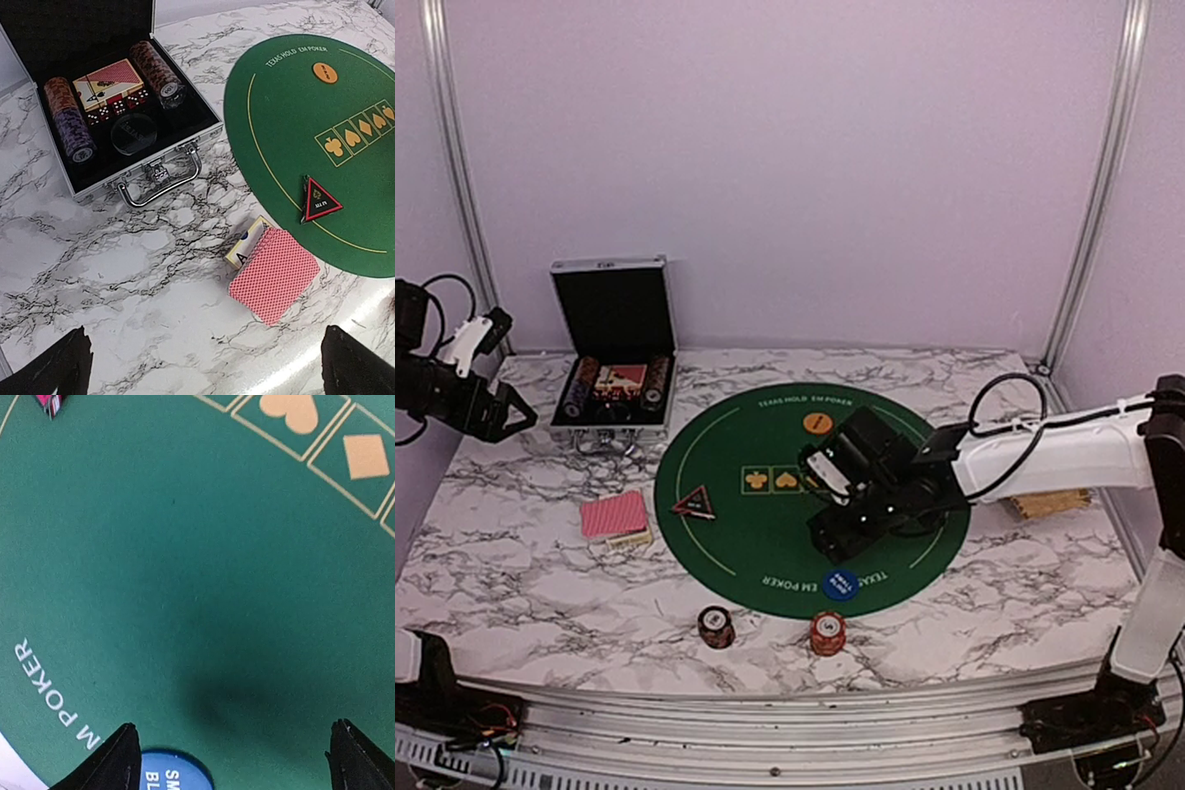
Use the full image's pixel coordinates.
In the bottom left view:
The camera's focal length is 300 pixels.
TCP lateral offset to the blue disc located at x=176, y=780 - left by 2.8cm
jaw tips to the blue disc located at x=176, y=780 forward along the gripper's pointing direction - 0.6cm
